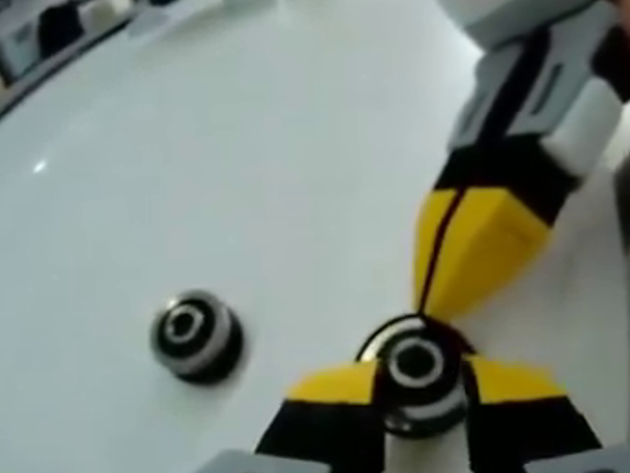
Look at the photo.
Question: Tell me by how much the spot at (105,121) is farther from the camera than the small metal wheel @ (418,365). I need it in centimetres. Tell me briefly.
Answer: About 30.4 centimetres.

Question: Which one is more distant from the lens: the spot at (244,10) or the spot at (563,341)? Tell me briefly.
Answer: Looks like the spot at (244,10).

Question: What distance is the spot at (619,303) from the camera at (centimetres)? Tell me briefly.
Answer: Roughly 13.0 centimetres.

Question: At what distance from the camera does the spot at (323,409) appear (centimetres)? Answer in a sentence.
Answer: The camera is 8.4 centimetres from the spot at (323,409).

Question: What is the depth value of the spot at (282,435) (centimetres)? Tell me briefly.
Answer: About 7.7 centimetres from the camera.

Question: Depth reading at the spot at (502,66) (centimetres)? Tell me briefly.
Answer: Depth: 14.4 centimetres.

